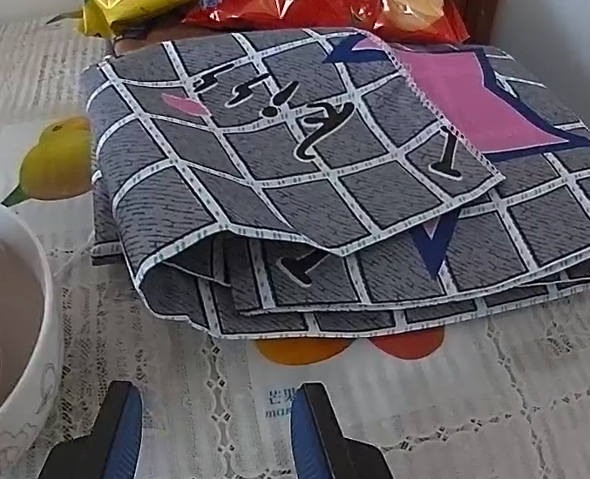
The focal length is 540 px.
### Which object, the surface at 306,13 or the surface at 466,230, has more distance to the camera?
The surface at 306,13.

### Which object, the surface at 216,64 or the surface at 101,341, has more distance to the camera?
The surface at 216,64.

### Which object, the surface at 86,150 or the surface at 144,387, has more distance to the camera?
The surface at 86,150.

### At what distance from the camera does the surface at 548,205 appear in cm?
23.4 centimeters.

